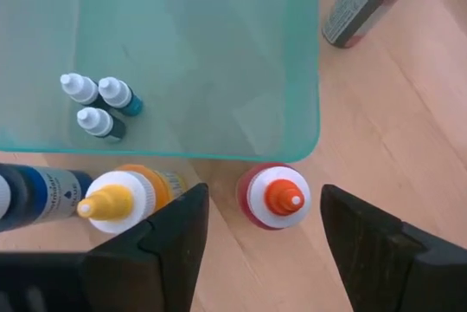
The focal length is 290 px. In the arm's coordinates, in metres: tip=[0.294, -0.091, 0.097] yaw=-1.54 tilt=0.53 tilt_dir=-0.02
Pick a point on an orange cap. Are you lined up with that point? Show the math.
Orange cap: at (273, 198)
Where the gripper would land: (263, 204)
Error right in the image ≈ 0.005 m
Error up in the image ≈ 0.002 m
Image right, in the arm's axes = (cos(yaw), sin(yaw)) = (cos(-1.54), sin(-1.54)) = (0.031, -1.000)
Image up, in the arm's axes = (-sin(yaw), cos(yaw)) = (1.000, 0.031)
Move = error right * image right + error up * image up = 0.005 * (0.031, -1.000) + 0.002 * (1.000, 0.031) = (0.002, -0.005) m
Goal = tip + move = (0.294, -0.091) + (0.002, -0.005) = (0.296, -0.096) m
Distance to move = sqrt(0.002^2 + (-0.005)^2) = 0.005 m
Lined up (within 0.02 m)? 0.005 < 0.02, so yes
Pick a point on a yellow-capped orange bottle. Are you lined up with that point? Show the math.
Yellow-capped orange bottle: at (124, 198)
Where the gripper would land: (263, 204)
Error right in the image ≈ -0.056 m
Error up in the image ≈ 0.002 m
Image right, in the arm's axes = (cos(yaw), sin(yaw)) = (cos(-1.54), sin(-1.54)) = (0.031, -1.000)
Image up, in the arm's axes = (-sin(yaw), cos(yaw)) = (1.000, 0.031)
Move = error right * image right + error up * image up = -0.056 * (0.031, -1.000) + 0.002 * (1.000, 0.031) = (0.000, 0.056) m
Goal = tip + move = (0.294, -0.091) + (0.000, 0.056) = (0.294, -0.035) m
Distance to move = sqrt(0.000^2 + 0.056^2) = 0.056 m
Lined up (within 0.02 m)? 0.056 >= 0.02, so no
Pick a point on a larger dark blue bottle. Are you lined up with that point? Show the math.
Larger dark blue bottle: at (16, 198)
Where the gripper would land: (263, 204)
Error right in the image ≈ -0.117 m
Error up in the image ≈ 0.002 m
Image right, in the arm's axes = (cos(yaw), sin(yaw)) = (cos(-1.54), sin(-1.54)) = (0.031, -1.000)
Image up, in the arm's axes = (-sin(yaw), cos(yaw)) = (1.000, 0.031)
Move = error right * image right + error up * image up = -0.117 * (0.031, -1.000) + 0.002 * (1.000, 0.031) = (-0.002, 0.117) m
Goal = tip + move = (0.294, -0.091) + (-0.002, 0.117) = (0.292, 0.026) m
Distance to move = sqrt((-0.002)^2 + 0.117^2) = 0.117 m
Lined up (within 0.02 m)? 0.117 >= 0.02, so no
